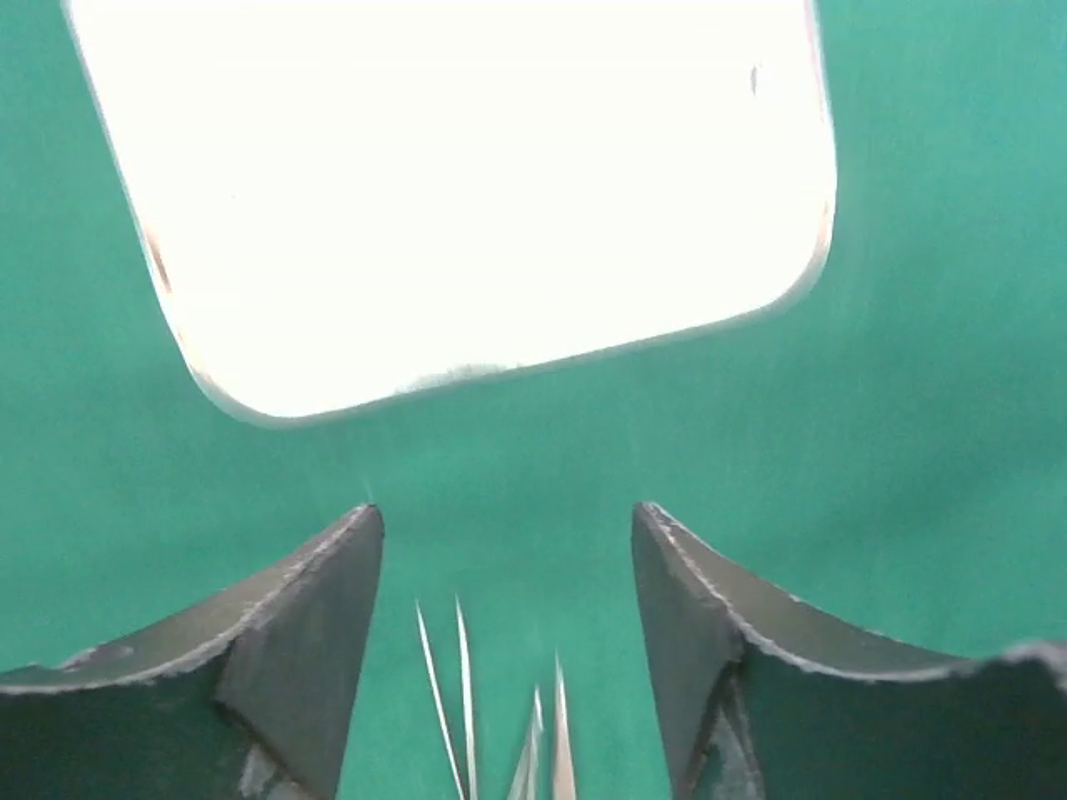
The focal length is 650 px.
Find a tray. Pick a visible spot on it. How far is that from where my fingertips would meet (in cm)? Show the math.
Where the fingertips would meet: pixel (508, 513), depth ~ 14.8 cm
Tray: pixel (467, 184), depth ~ 23.6 cm
Forward = object depth - fingertip depth = 23.6 - 14.8 = 8.8 cm
Right of the fingertips ~ -2.0 cm
Down from the fingertips ~ -10.5 cm
Distance = sqrt(forward**2 + right**2 + down**2) = sqrt(8.8**2 + (-2.0)**2 + (-10.5)**2) = 13.8 cm
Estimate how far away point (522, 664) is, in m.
0.271
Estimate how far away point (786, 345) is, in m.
0.261
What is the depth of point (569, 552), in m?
0.265
